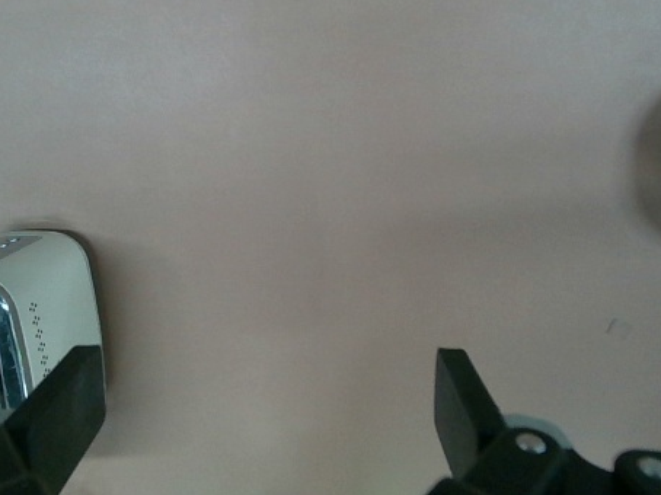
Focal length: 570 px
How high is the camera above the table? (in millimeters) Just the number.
635
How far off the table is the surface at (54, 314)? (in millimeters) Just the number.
106
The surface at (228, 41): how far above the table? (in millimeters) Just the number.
0
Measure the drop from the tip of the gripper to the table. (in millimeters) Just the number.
481
